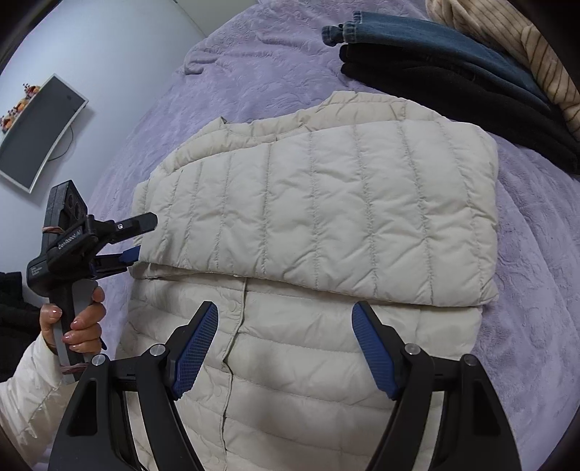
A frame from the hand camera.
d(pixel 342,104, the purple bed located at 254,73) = 332 mm.
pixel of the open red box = No open red box visible.
